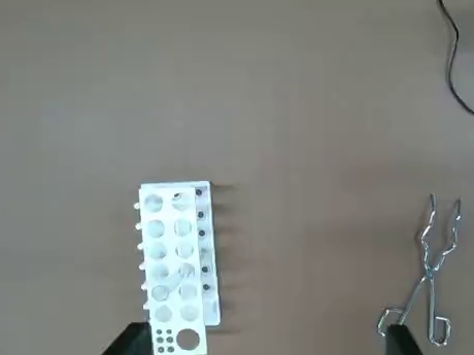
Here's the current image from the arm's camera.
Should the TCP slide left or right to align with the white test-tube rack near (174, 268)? left
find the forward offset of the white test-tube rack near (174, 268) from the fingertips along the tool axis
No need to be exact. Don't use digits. thirty-four centimetres
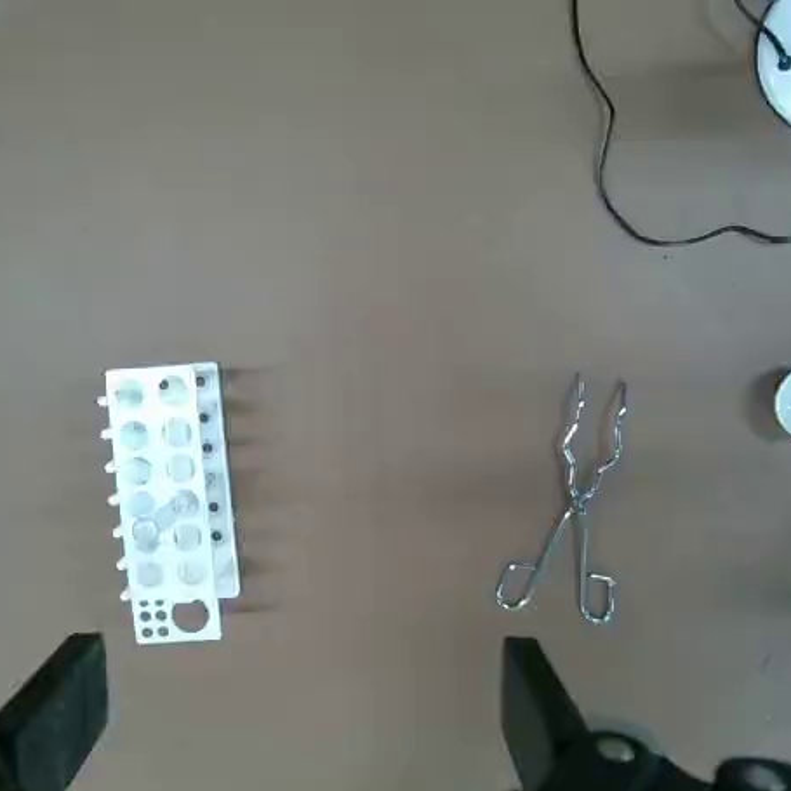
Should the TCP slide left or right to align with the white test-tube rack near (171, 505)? left
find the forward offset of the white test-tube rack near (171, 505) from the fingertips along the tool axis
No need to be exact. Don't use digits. thirty-seven centimetres
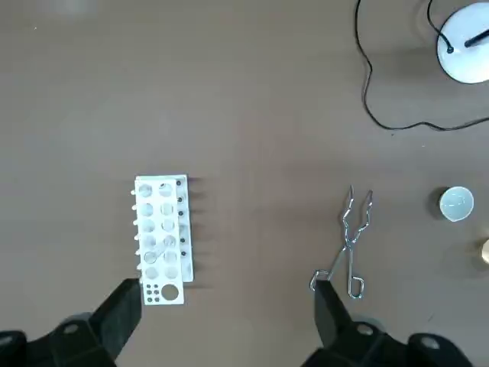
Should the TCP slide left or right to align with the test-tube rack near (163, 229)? left
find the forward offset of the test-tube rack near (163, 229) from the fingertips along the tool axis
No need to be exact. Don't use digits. thirty-four centimetres
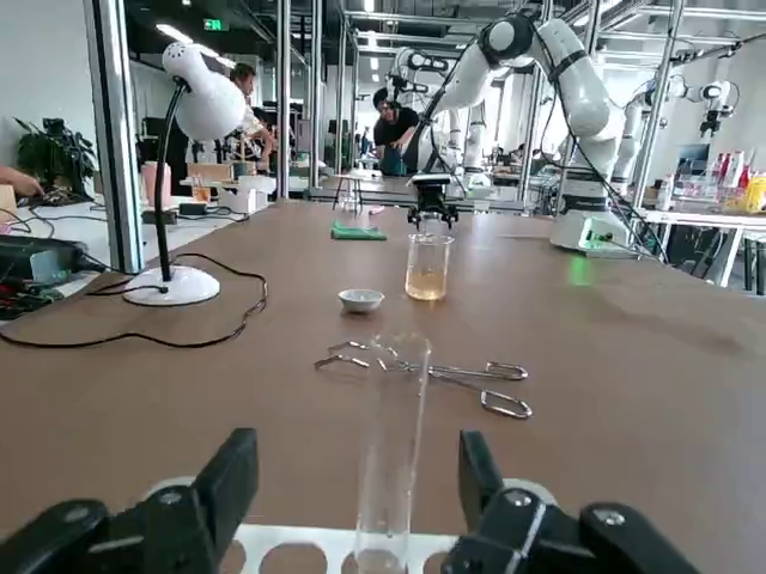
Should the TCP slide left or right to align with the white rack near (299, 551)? left
